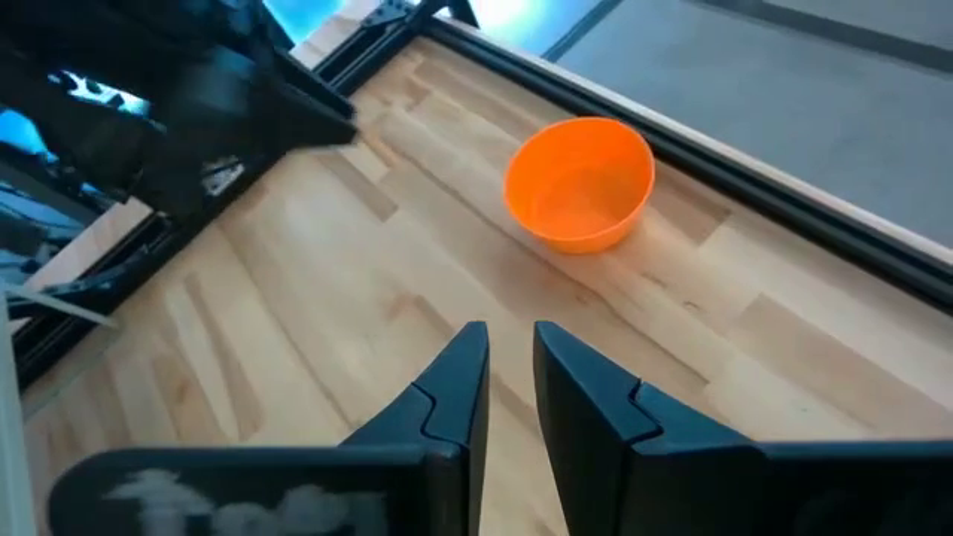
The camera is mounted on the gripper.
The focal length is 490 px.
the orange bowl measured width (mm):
113
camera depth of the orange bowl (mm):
435
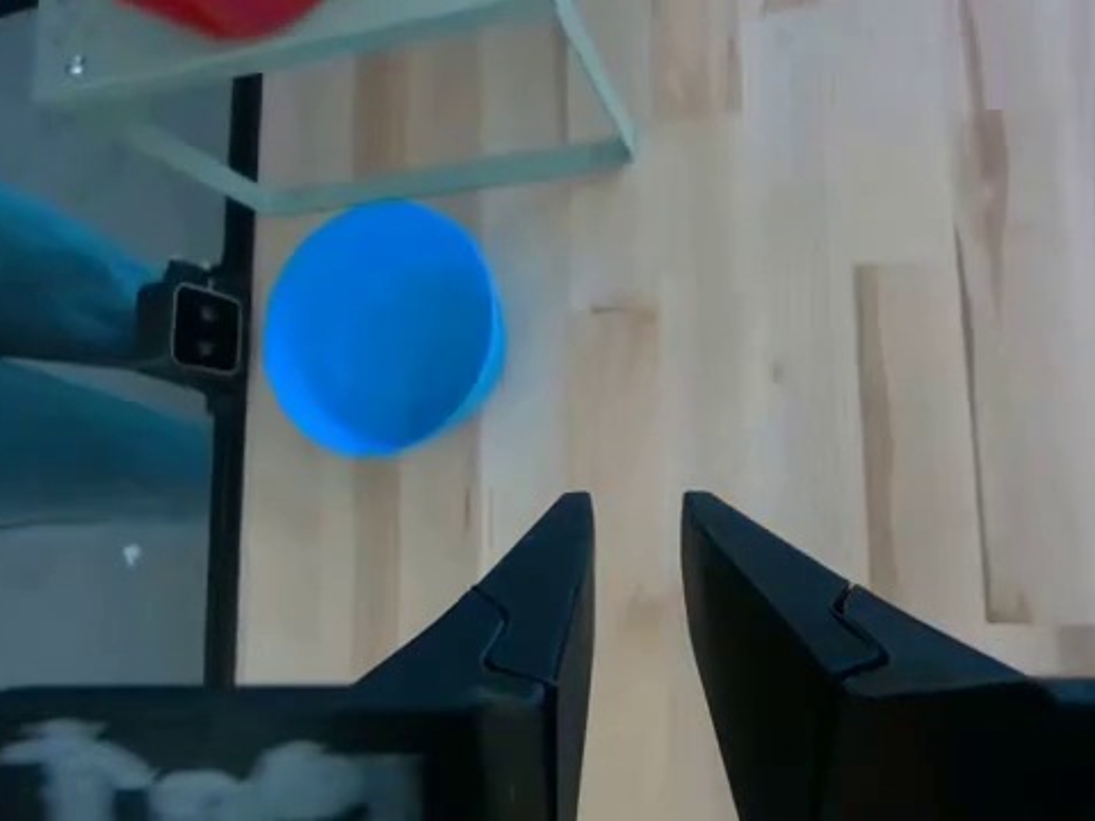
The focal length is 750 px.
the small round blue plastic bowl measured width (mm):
116
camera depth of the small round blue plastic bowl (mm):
381
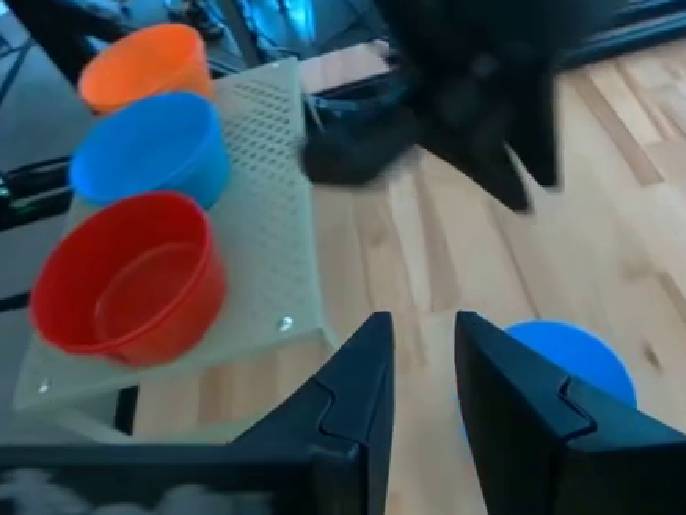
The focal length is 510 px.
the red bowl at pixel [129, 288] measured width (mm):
114
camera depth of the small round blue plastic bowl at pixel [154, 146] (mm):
414
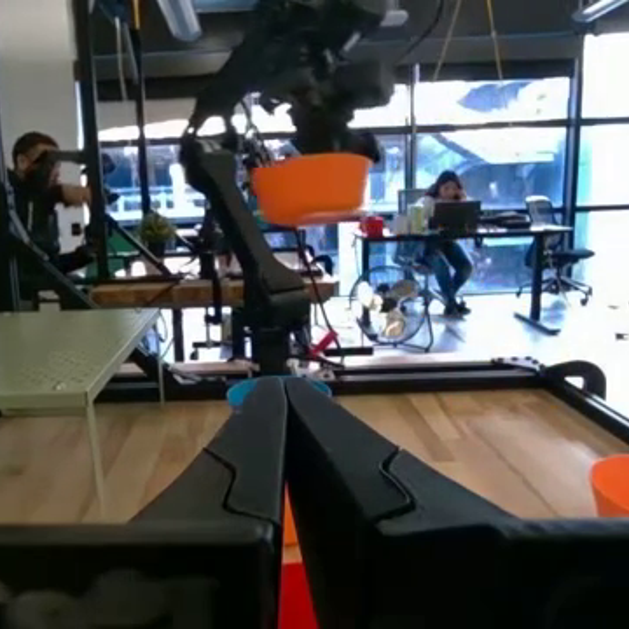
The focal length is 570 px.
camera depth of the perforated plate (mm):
502
